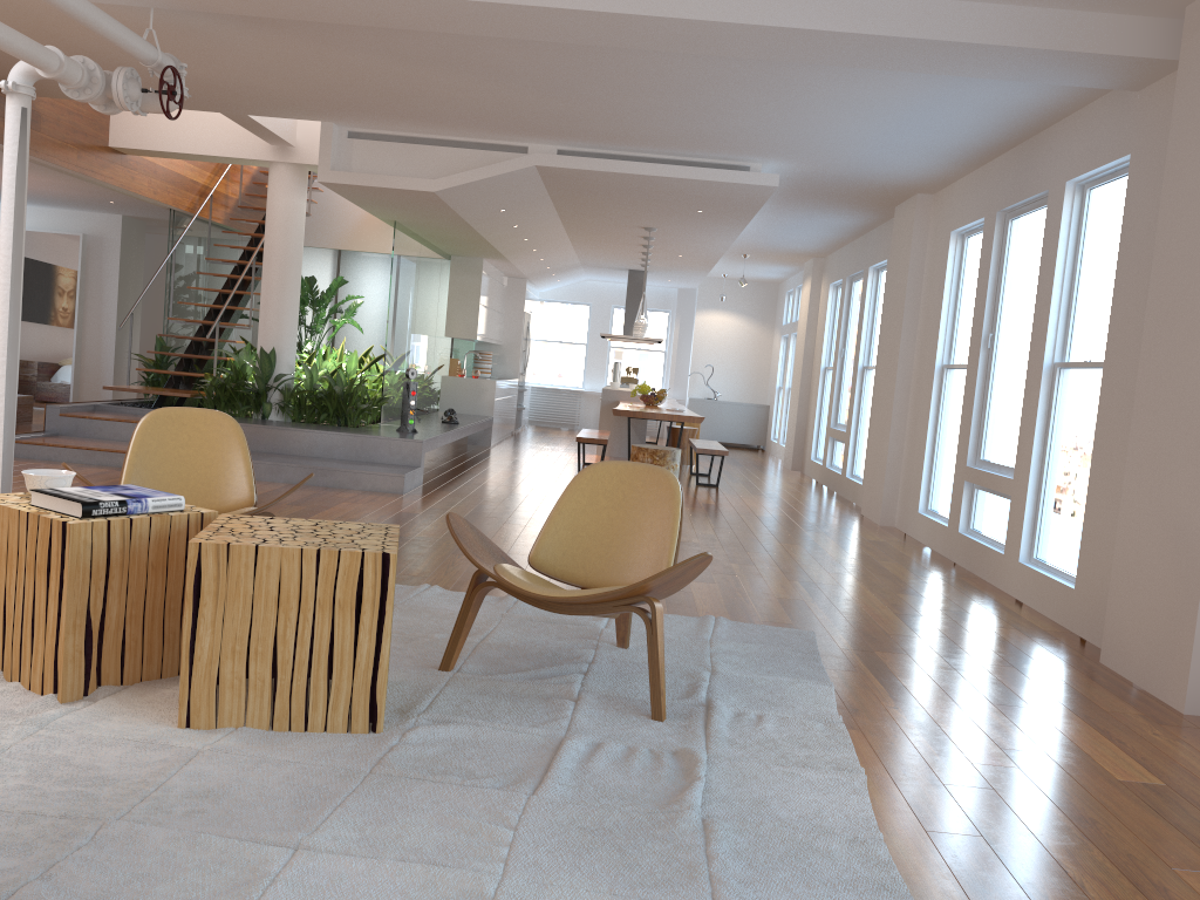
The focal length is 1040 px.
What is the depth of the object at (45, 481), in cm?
324.6
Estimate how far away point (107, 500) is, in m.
3.135
